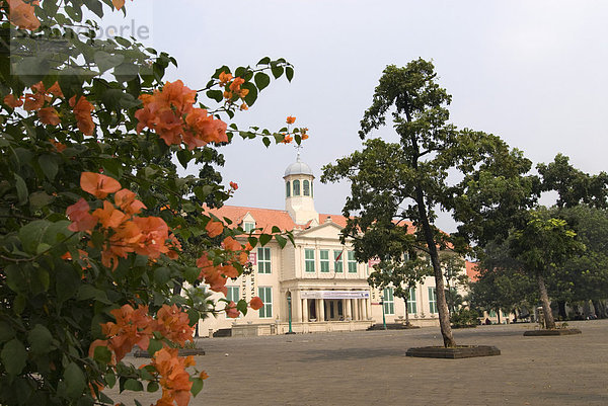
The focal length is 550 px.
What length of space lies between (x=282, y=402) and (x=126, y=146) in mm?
6361

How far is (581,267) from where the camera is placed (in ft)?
158

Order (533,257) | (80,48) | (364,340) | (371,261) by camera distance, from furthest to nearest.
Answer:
1. (371,261)
2. (364,340)
3. (533,257)
4. (80,48)

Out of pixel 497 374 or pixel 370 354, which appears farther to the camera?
pixel 370 354

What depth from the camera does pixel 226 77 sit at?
2.55 meters

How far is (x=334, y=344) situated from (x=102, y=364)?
24.3m

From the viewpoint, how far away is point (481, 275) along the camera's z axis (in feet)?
192

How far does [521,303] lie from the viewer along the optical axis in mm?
53750

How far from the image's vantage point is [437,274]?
16.1 meters

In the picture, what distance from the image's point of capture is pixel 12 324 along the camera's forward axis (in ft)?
5.13

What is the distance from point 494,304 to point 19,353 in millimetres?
56554

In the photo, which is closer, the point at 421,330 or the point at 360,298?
the point at 421,330

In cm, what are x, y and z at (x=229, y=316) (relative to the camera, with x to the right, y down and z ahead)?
(-36, 55, 263)

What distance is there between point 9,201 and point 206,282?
0.88 meters

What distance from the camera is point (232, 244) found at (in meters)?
2.56

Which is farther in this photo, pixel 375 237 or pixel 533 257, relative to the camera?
pixel 533 257

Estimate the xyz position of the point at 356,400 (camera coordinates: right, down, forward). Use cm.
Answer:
(77, 290, 802)

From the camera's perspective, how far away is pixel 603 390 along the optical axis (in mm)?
8016

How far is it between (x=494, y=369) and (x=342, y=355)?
695 centimetres

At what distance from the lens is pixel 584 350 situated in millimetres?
15383

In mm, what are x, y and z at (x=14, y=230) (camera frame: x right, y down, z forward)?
(-972, 92, 1837)

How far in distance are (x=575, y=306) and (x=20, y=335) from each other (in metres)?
58.8

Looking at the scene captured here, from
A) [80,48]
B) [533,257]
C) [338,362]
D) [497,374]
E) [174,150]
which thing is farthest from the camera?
[533,257]
